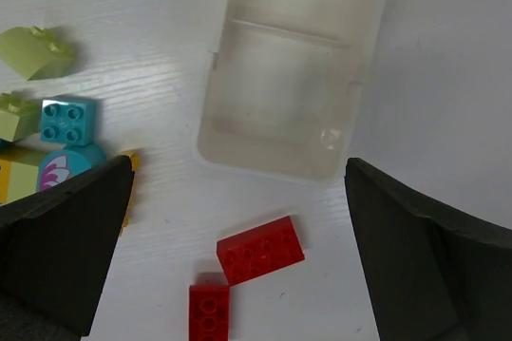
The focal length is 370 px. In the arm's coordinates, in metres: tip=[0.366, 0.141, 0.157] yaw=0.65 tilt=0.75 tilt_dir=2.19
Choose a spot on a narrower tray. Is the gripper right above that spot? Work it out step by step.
Narrower tray: pixel (295, 74)
Spot straight below the gripper: (240, 119)
Offset right in the picture ≈ 0.043 m
Offset up in the picture ≈ 0.035 m
Picture right, in the arm's axes = (cos(yaw), sin(yaw)) = (cos(0.65), sin(0.65)) = (0.796, 0.605)
Picture up, in the arm's axes = (-sin(yaw), cos(yaw)) = (-0.605, 0.796)
Move = offset right · picture right + offset up · picture up = 0.043 · (0.796, 0.605) + 0.035 · (-0.605, 0.796) = (0.013, 0.054) m
Target = tip + move = (0.366, 0.141) + (0.013, 0.054) = (0.379, 0.195) m
Length of the move = √(0.013² + 0.054²) = 0.056 m
Lined up (within 0.02 m)? 0.056 ≥ 0.02, so no
